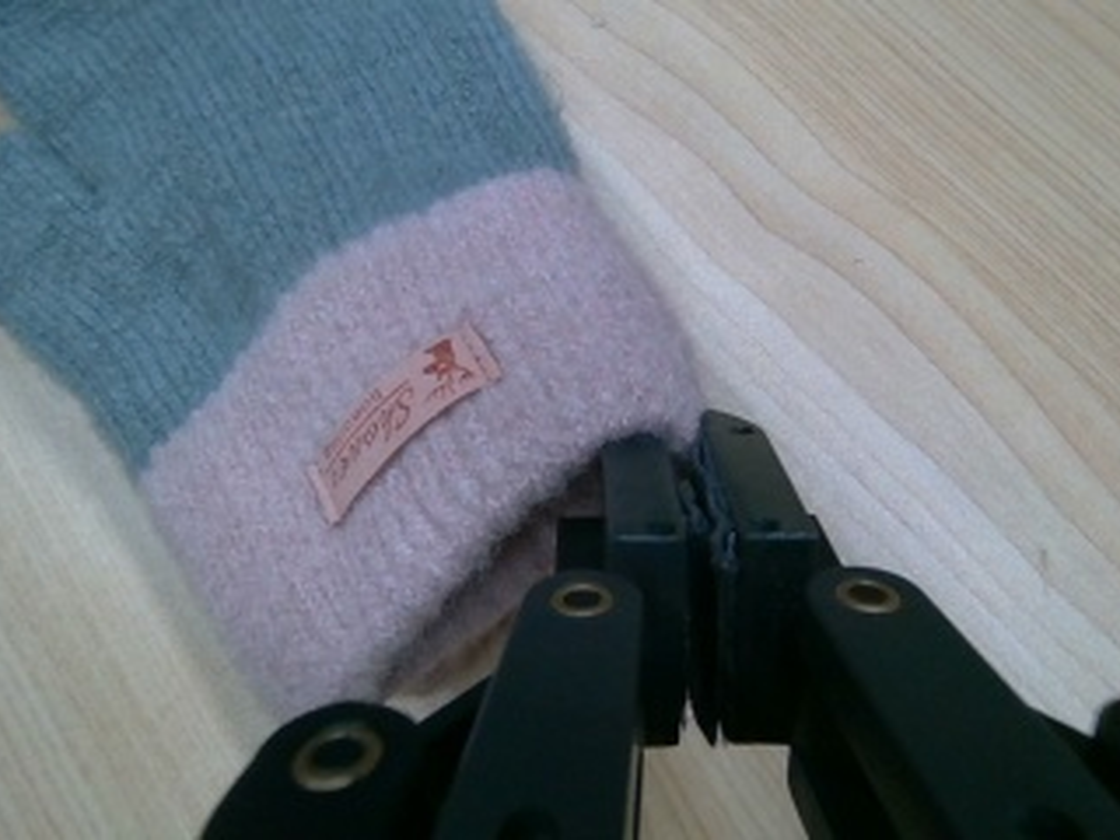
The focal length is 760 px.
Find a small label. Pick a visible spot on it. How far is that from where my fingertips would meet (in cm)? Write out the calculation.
Where the fingertips would meet: at (671, 464), depth ≈ 11.2 cm
Small label: at (404, 421), depth ≈ 11.0 cm
Forward = object depth - fingertip depth = 11.0 - 11.2 = -0.2 cm
Right of the fingertips ≈ -3.9 cm
Down from the fingertips ≈ -0.6 cm
Distance = √(forward² + right² + down²) = √((-0.2)² + (-3.9)² + (-0.6)²) = 4.0 cm
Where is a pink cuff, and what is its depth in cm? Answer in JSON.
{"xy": [414, 474], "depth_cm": 10.5}
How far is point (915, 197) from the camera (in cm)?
18.4
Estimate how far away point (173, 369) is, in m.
0.145
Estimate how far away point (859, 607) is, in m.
0.071
